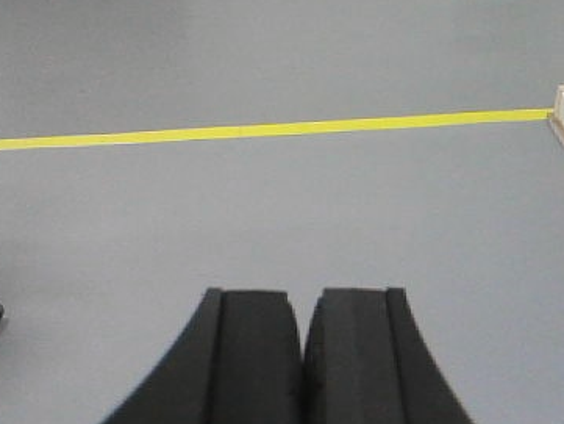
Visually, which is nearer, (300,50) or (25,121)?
(25,121)

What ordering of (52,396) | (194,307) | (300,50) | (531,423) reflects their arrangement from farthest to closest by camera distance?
(300,50)
(194,307)
(52,396)
(531,423)

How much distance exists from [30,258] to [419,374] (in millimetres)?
1575

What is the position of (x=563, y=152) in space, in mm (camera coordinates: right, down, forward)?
(642, -135, 1740)

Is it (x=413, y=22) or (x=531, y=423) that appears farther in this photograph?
(x=413, y=22)

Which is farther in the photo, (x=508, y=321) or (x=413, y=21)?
(x=413, y=21)

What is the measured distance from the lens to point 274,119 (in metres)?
1.97

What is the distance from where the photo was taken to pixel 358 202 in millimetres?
1657

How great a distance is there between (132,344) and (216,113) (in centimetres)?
80.8

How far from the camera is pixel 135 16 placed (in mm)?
2583

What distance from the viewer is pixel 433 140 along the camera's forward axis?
1.83 metres

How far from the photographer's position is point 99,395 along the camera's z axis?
4.270ft

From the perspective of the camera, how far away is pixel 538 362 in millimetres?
1267

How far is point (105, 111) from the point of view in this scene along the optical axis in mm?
2065

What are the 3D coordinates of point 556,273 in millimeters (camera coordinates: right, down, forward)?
(509, 113, 1431)

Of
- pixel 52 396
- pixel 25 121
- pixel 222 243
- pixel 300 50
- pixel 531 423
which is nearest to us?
pixel 531 423

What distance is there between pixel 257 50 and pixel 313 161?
0.65 meters

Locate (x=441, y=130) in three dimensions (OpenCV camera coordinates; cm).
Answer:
(38.8, -19.7, 185.9)

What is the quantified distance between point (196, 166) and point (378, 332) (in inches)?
67.60

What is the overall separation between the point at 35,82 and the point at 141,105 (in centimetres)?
38.4

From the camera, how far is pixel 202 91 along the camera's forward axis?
2126 mm

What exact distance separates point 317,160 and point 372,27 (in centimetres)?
77.4

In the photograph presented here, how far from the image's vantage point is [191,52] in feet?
7.65
